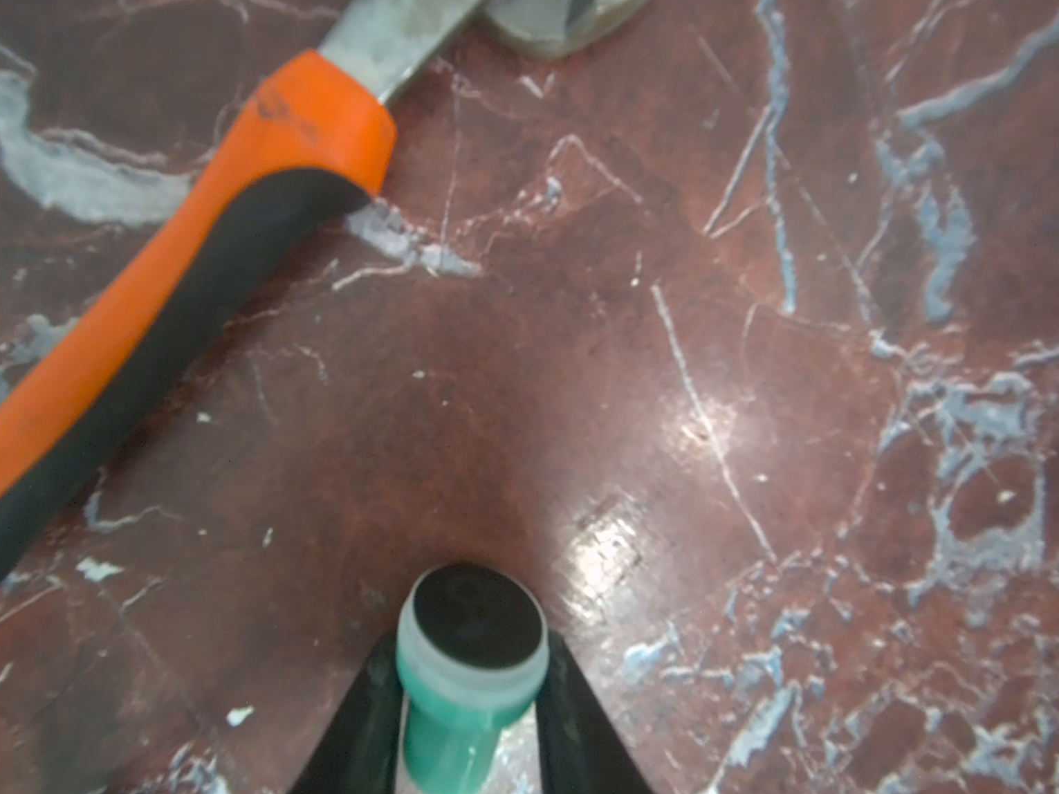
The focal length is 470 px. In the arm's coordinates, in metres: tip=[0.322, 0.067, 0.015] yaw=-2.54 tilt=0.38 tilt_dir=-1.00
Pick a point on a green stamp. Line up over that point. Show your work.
Green stamp: pixel (465, 672)
Going straight down, the gripper lands at: (470, 655)
Offset right in the picture ≈ -0.001 m
Offset up in the picture ≈ 0.011 m (as if seen from straight overhead; perspective puts the point's pixel below the landing spot)
Picture right, in the arm's axes = (cos(yaw), sin(yaw)) = (cos(-2.54), sin(-2.54)) = (-0.824, -0.566)
Picture up, in the arm's axes = (-sin(yaw), cos(yaw)) = (0.566, -0.824)
Move = offset right · picture right + offset up · picture up = -0.001 · (-0.824, -0.566) + 0.011 · (0.566, -0.824) = (0.007, -0.008) m
Target = tip + move = (0.322, 0.067) + (0.007, -0.008) = (0.329, 0.059) m
Distance to move = √(0.007² + (-0.008)²) = 0.011 m
Lined up before moving (within 0.02 m)? 0.011 < 0.02, so yes
